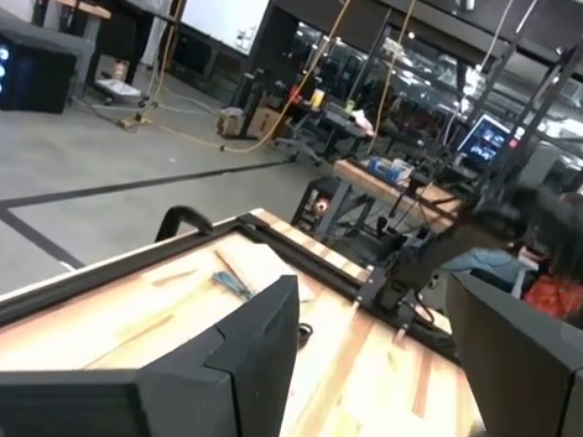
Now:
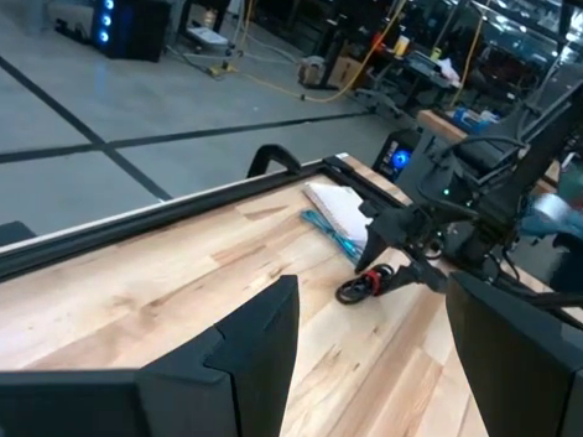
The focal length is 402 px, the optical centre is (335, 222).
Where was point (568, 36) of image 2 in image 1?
[465, 89]
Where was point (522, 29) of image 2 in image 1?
[427, 82]
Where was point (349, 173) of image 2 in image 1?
[265, 230]
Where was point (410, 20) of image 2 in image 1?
[325, 73]
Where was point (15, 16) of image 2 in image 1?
out of view
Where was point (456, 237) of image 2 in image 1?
[371, 287]
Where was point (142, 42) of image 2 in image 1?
[43, 94]
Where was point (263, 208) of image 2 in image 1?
[171, 274]
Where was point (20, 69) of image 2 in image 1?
out of view
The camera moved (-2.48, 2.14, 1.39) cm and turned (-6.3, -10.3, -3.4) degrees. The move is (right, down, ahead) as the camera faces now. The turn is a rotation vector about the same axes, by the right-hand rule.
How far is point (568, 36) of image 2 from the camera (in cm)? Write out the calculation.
In image 1: (465, 89)
Lens distortion: small
Corrected for the turn = (465, 89) rotated by (6.3, 10.3, 3.4) degrees = (570, 36)
Parallax in x = 570 - 568 = 2 px, too small to triangulate
Estimated depth ≈ 409.2 cm
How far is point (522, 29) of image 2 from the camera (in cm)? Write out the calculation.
In image 1: (427, 82)
Lens distortion: small
Corrected for the turn = (427, 82) rotated by (6.3, 10.3, 3.4) degrees = (525, 28)
Parallax in x = 525 - 522 = 3 px, too small to triangulate
Estimated depth ≈ 420.0 cm
